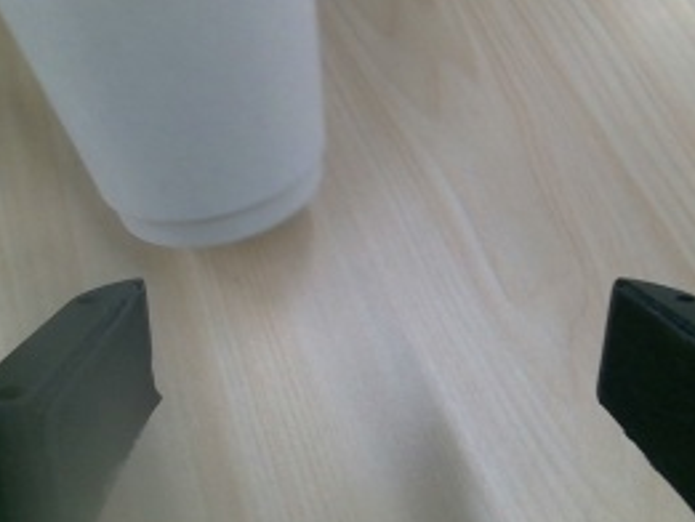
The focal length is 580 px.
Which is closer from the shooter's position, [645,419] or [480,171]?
[645,419]

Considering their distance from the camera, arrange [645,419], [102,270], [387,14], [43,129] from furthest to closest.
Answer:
[387,14] → [43,129] → [102,270] → [645,419]

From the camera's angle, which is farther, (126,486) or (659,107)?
(659,107)

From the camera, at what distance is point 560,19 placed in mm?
229

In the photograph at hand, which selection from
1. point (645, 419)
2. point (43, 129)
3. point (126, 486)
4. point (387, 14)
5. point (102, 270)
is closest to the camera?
point (645, 419)

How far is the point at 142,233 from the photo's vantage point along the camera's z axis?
0.157m

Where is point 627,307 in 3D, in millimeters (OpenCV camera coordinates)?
(43, 7, 90)

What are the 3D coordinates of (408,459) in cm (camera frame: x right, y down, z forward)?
(1.7, 5.5, 16.1)

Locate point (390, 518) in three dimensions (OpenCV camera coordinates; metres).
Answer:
(0.011, 0.069, 0.155)

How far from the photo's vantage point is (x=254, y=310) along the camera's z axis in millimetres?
176

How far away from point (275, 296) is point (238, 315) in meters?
0.013

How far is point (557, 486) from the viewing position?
6.29 inches

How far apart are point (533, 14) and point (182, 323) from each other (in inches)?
6.98

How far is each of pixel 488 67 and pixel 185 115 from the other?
0.133 metres

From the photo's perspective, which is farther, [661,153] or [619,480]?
[661,153]

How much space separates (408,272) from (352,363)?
0.034 m

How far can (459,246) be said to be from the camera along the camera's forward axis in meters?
0.188

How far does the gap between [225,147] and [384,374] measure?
0.261 feet

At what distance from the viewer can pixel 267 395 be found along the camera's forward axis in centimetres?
16.6

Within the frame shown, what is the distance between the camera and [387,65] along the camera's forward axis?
216 millimetres

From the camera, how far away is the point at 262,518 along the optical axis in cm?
15.3

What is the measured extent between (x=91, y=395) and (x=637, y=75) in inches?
8.66

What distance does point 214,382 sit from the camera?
16.6cm
